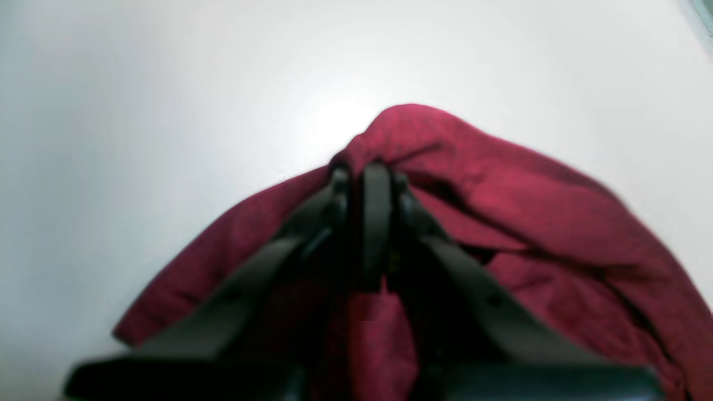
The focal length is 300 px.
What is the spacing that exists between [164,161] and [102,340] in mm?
74

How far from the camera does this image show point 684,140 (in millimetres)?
260

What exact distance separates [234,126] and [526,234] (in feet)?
0.530

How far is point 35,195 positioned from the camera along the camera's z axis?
11.4cm

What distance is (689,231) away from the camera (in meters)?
0.242

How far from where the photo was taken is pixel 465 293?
0.210 feet

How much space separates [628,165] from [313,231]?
0.261 m

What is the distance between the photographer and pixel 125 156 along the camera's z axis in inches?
4.94

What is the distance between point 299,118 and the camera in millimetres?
152

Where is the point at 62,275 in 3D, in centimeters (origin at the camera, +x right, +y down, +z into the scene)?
(-11.5, 2.7, 11.4)

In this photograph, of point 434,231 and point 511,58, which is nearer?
point 434,231

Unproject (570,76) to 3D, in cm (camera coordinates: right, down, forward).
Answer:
(15.3, -9.4, 22.1)

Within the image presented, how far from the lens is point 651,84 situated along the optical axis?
0.255 m

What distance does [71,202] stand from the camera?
118mm

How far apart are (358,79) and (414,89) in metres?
0.034

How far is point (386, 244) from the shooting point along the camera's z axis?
4.08 inches

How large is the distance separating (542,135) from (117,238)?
24.3cm

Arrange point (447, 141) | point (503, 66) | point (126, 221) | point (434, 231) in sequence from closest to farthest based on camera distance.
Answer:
point (434, 231) < point (126, 221) < point (447, 141) < point (503, 66)

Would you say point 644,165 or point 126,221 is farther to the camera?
point 644,165

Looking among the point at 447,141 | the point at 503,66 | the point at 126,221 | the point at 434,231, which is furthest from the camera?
the point at 503,66

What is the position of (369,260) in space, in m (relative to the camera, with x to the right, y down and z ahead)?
(0.002, 0.019, 0.104)

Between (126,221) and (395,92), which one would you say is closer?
(126,221)

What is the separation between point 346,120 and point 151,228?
0.102 metres
